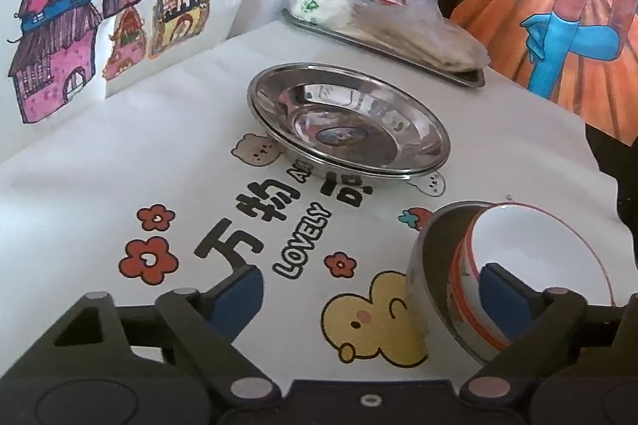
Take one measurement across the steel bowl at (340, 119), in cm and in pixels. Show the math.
Physical size ≈ 16.3 cm
Edge pixels: (248, 94), (450, 149)
Size in the image = √((450 − 248)² + (149 − 94)²) = 209 px
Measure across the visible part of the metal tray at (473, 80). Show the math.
Physical size ≈ 30.0 cm
Edge pixels: (286, 20), (485, 82)
Size in the image = √((485 − 286)² + (82 − 20)²) = 208 px
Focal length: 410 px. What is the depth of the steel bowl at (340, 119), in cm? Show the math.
Distance = focal length × physical size ÷ size in the image = 410 × 16.3 ÷ 209 = 32.0 cm
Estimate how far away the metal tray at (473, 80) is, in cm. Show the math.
Distance = focal length × physical size ÷ size in the image = 410 × 30.0 ÷ 208 = 59.1 cm
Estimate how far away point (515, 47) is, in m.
0.92
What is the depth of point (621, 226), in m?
0.39
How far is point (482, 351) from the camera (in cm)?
14.7
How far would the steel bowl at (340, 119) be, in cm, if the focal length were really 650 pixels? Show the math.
Distance = focal length × physical size ÷ size in the image = 650 × 16.3 ÷ 209 = 50.7 cm
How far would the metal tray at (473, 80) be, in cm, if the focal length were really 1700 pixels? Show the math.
Distance = focal length × physical size ÷ size in the image = 1700 × 30.0 ÷ 208 = 245.2 cm
